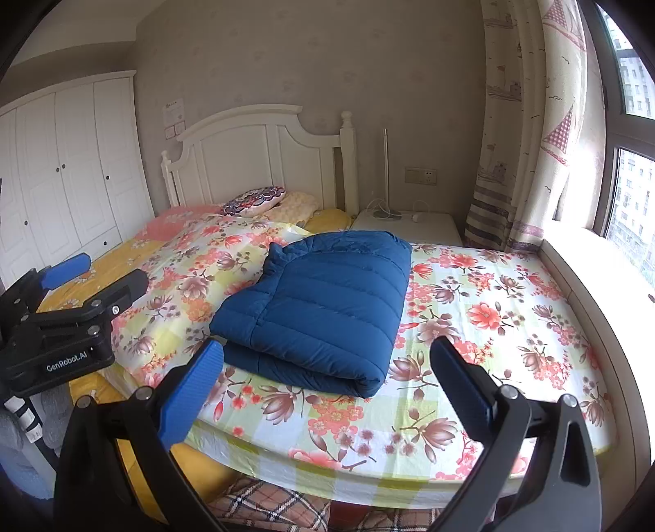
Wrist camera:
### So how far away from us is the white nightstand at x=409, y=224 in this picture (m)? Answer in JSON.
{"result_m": 1.227}

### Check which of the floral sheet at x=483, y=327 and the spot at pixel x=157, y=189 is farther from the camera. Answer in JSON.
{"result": "spot at pixel x=157, y=189"}

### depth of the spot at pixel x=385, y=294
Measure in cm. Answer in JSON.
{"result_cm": 38.5}

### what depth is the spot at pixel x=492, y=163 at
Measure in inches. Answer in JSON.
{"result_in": 31.2}

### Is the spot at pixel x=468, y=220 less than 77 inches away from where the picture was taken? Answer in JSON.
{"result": true}

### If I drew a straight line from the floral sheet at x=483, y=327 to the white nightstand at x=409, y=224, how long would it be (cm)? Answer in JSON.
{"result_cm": 88.2}

